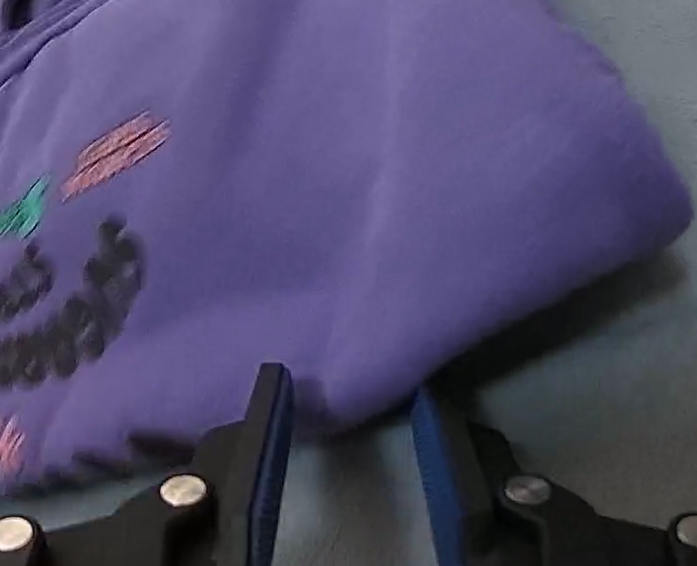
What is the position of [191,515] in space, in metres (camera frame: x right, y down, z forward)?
(-0.022, 0.034, 0.075)

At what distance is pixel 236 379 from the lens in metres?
0.15

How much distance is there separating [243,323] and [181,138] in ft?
0.23

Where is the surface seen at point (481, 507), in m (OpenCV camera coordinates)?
(0.019, 0.033, 0.078)

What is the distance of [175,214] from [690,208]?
144 mm

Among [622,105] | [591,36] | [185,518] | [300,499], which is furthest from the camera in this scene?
[591,36]

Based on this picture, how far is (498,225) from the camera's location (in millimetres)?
117

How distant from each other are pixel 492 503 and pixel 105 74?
0.22 meters

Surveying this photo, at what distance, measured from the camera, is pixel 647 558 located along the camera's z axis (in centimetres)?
6.8

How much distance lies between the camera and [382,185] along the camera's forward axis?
139 millimetres

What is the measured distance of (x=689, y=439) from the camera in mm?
113

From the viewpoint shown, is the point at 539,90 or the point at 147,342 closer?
the point at 539,90

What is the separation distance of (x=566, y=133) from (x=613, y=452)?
0.07 meters

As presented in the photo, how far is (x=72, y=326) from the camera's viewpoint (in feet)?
0.59

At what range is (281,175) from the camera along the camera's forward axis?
0.17m

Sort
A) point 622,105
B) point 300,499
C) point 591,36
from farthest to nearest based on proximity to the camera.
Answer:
point 591,36 > point 300,499 > point 622,105

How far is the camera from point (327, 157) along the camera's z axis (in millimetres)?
161

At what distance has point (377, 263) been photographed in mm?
133

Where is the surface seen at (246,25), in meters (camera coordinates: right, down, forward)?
(-0.038, -0.093, 0.193)

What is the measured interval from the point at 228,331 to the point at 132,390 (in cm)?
3.6

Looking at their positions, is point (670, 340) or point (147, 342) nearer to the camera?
point (670, 340)

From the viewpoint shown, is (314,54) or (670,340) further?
(314,54)
